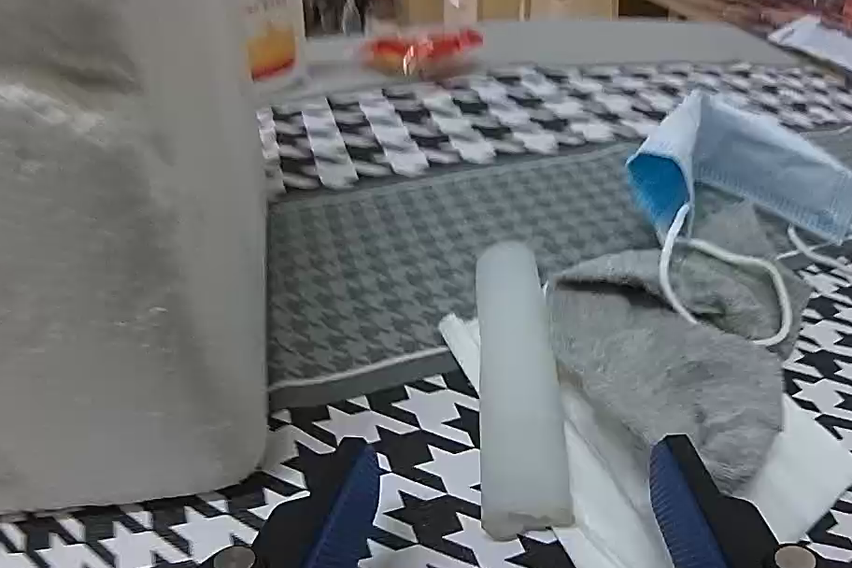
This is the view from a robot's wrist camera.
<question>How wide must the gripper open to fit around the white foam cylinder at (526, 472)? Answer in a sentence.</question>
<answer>The width of the white foam cylinder at (526, 472) is 0.022 m.</answer>
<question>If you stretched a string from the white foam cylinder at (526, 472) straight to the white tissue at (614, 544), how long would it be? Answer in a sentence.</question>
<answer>The straight-line distance between the white foam cylinder at (526, 472) and the white tissue at (614, 544) is 0.029 m.</answer>
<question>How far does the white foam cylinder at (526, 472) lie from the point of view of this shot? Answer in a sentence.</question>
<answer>The white foam cylinder at (526, 472) has a depth from the camera of 0.140 m.</answer>
